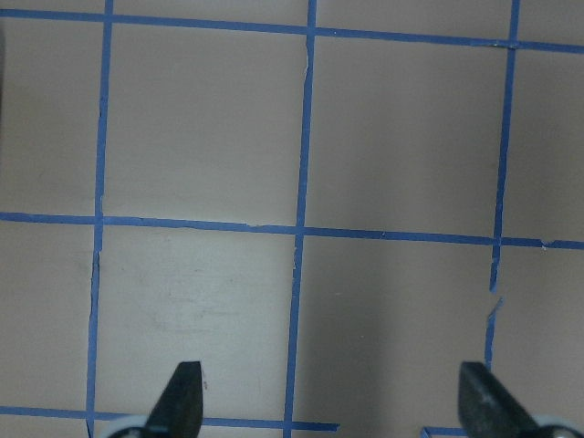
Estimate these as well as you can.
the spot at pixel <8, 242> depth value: 0.50 metres.
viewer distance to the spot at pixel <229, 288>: 0.51 metres.
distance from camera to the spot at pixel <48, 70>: 0.49 metres.
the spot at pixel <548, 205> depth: 0.51 metres.
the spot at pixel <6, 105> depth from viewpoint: 0.49 metres.
